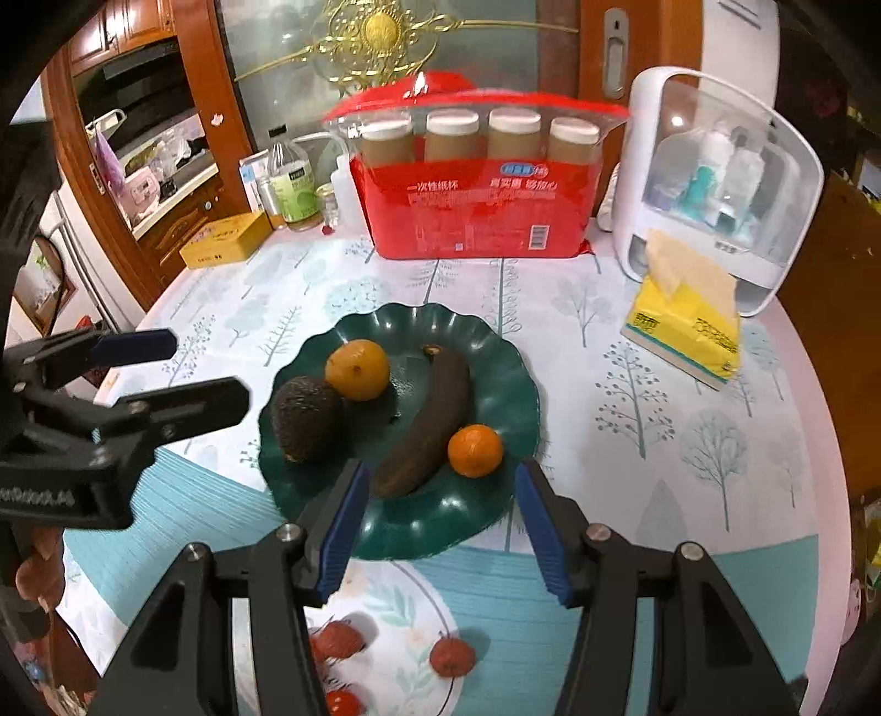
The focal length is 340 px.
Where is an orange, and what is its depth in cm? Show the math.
Pixel: (475, 451)
Edge pixels: (450, 463), (500, 438)
Size in pixels = sqrt((500 - 450)^2 + (463 - 438)^2) = 56 px
Real size ≈ 4.0 cm
Depth = focal length * real size / size in pixels = 340 * 4.0 / 56 = 24.3 cm
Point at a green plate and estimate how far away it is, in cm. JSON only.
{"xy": [451, 508], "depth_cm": 23.4}
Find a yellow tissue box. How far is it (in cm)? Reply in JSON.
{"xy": [227, 239], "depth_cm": 45.7}
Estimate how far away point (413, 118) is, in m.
0.27
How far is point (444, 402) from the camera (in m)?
0.26
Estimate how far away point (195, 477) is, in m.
0.27
